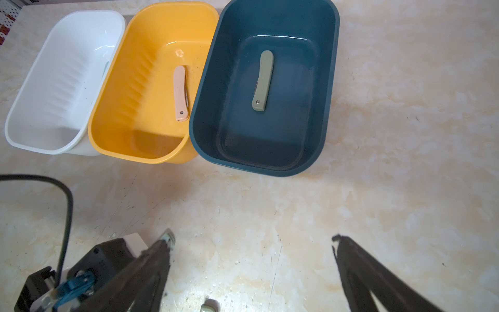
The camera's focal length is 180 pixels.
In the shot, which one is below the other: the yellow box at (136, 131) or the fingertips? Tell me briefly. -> The fingertips appear below the yellow box at (136, 131) in the shot.
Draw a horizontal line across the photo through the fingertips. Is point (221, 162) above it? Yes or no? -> Yes.
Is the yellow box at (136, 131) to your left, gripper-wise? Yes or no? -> yes
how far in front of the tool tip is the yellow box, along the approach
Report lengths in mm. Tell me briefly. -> 233 mm or so.
